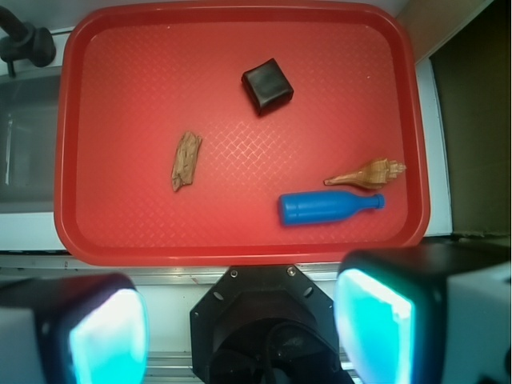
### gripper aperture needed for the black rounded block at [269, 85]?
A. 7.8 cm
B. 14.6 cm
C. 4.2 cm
C

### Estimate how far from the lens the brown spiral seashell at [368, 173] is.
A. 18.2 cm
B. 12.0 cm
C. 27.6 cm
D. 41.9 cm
C

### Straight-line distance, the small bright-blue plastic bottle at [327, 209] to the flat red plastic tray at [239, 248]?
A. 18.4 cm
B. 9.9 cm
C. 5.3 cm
B

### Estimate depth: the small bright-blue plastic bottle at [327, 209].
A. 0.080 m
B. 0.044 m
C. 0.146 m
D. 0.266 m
D

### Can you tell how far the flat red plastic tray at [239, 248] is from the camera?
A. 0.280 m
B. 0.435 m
A

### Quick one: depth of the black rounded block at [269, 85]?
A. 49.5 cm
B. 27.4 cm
B

